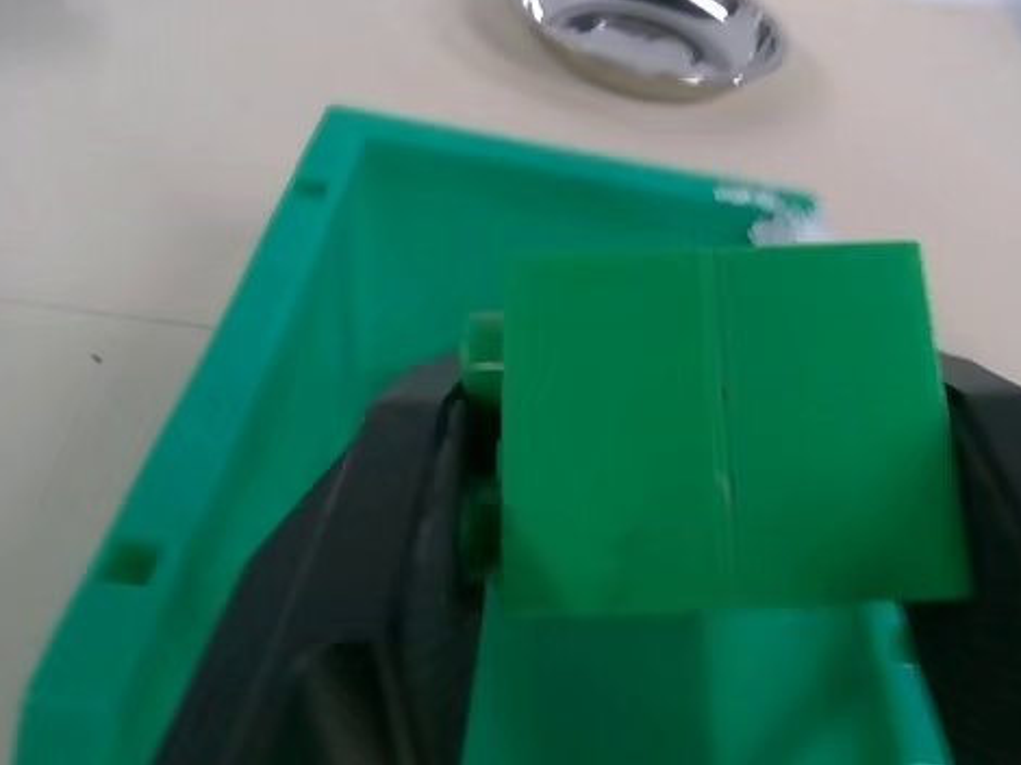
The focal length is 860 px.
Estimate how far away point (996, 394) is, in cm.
7.9
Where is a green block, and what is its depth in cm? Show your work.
Position in the image: (717, 427)
Edges: (502, 439), (947, 418)
Apparent size = sqrt((947 - 502)^2 + (439 - 418)^2) = 445 px
Real size: about 4.0 cm
Depth = focal length * real size / apparent size = 860 * 4.0 / 445 = 7.7 cm
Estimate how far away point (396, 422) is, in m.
0.076
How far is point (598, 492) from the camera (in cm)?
7.6
